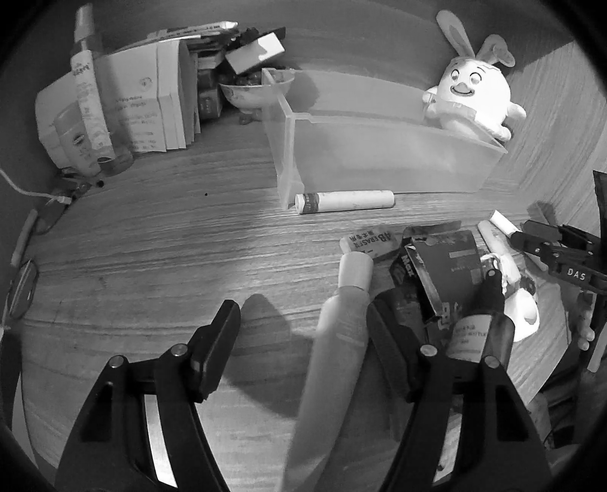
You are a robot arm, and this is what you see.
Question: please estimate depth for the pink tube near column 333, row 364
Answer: The camera sees the pink tube near column 333, row 364 at a depth of 10.2 cm.

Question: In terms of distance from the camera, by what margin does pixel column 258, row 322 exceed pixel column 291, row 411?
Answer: How much farther pixel column 258, row 322 is than pixel column 291, row 411 from the camera: 2.9 cm.

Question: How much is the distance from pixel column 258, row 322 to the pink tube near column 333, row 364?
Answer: The distance from pixel column 258, row 322 to the pink tube near column 333, row 364 is 5.0 cm.

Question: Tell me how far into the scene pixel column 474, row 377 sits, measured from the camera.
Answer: The distance from the camera to pixel column 474, row 377 is 5.7 cm.

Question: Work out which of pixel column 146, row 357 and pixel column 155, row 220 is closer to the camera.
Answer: Between pixel column 146, row 357 and pixel column 155, row 220, the one closer to the camera is pixel column 146, row 357.

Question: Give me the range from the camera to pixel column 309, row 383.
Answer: Seen from the camera, pixel column 309, row 383 lies at a depth of 10.2 cm.

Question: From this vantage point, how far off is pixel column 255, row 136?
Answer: Pixel column 255, row 136 lies at roughly 25.2 cm from the camera.

